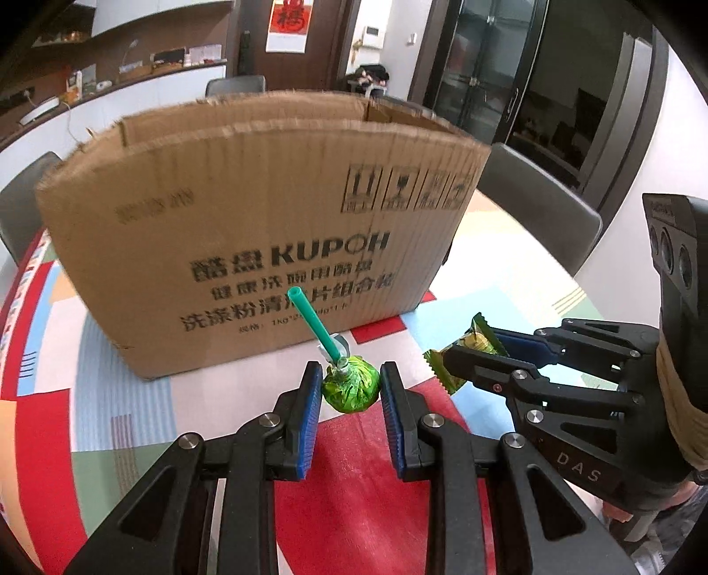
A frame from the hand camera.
(1) What is the Euclidean distance between pixel [267, 434] and pixel [537, 292], in cm? Answer in JSON.
Solution: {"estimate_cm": 35.7}
(2) Compute the depth of pixel [267, 434] in camera coordinates. Measure in cm. Answer in JSON.
Solution: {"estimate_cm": 7.4}
(3) What's the depth of pixel [490, 421] in this frame, in cm? Answer in JSON.
Solution: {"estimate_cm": 17.4}
(4) How far does pixel [221, 360] sit from pixel [490, 421], in cm? Answer in JSON.
Solution: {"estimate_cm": 20.1}
(5) If I'm looking through this camera, how far away is pixel [537, 292], in cm? Answer in JSON.
Solution: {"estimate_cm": 29.8}
